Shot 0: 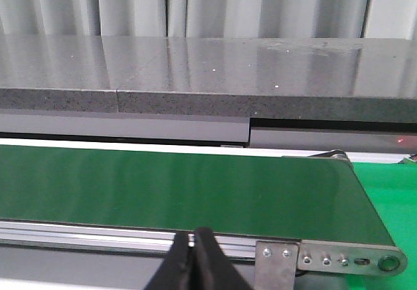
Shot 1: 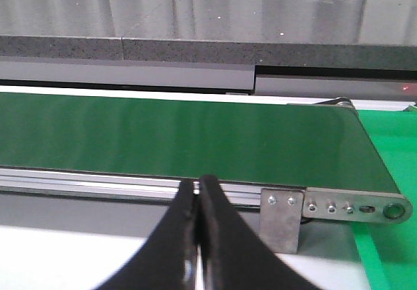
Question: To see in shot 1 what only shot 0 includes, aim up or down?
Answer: up

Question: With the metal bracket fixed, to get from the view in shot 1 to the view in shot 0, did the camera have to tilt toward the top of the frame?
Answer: yes

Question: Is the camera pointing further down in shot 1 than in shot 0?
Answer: yes

